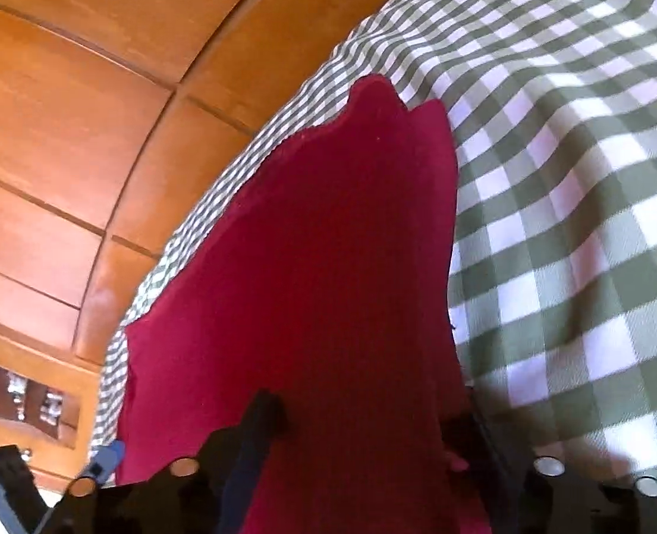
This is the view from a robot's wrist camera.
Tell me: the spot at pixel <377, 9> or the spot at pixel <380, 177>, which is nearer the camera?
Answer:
the spot at pixel <380, 177>
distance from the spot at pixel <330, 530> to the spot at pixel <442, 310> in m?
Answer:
roughly 0.09 metres
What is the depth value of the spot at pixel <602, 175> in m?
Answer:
roughly 0.09 metres
